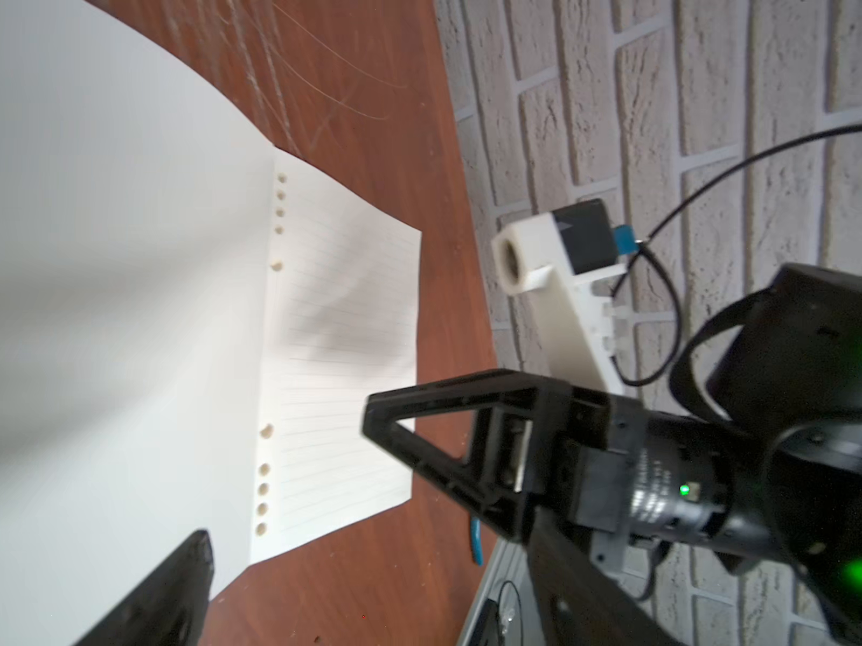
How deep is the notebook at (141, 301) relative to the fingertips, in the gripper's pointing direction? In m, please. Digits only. 0.077
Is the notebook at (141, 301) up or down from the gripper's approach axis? up
